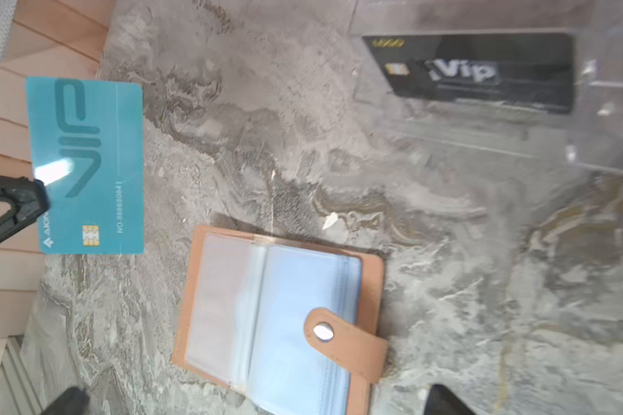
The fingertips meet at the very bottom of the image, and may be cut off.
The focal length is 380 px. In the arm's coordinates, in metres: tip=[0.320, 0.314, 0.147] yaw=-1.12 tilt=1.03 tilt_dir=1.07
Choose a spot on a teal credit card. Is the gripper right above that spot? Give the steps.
Teal credit card: pixel (83, 115)
Spot straight below the gripper: (444, 368)
Offset right in the image: about -0.102 m
Offset up in the image: about 0.107 m
Image right, in the arm's axes = (cos(yaw), sin(yaw)) = (cos(-1.12), sin(-1.12)) = (0.436, -0.900)
Image up, in the arm's axes = (-sin(yaw), cos(yaw)) = (0.900, 0.436)
Move = offset right * image right + offset up * image up = -0.102 * (0.436, -0.900) + 0.107 * (0.900, 0.436) = (0.052, 0.138) m
Target = tip + move = (0.320, 0.314) + (0.052, 0.138) = (0.372, 0.452) m
Distance to move = sqrt(0.052^2 + 0.138^2) = 0.147 m
Lined up (within 0.02 m)? 0.147 >= 0.02, so no
